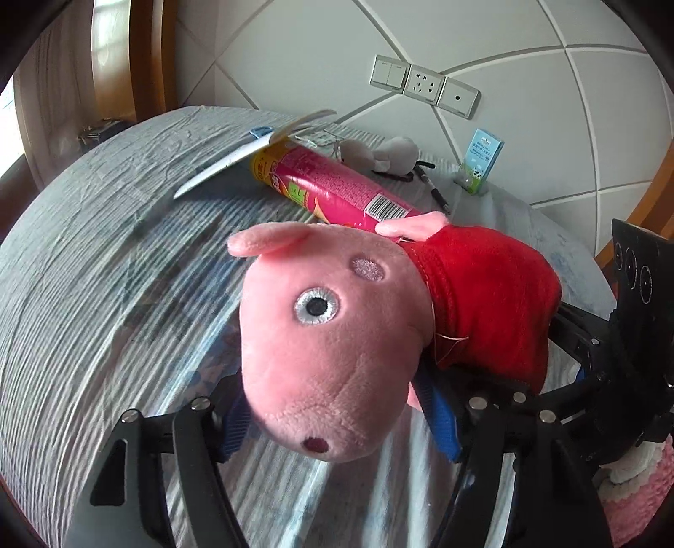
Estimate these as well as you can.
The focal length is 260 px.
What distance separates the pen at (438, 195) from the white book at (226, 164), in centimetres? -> ~31 cm.
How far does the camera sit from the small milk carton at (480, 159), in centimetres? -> ~37 cm.
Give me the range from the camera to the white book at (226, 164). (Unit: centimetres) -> ~22 cm.
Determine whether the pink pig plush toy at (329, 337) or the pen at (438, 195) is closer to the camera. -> The pink pig plush toy.
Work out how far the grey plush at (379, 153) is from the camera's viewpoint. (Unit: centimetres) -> ~35 cm.
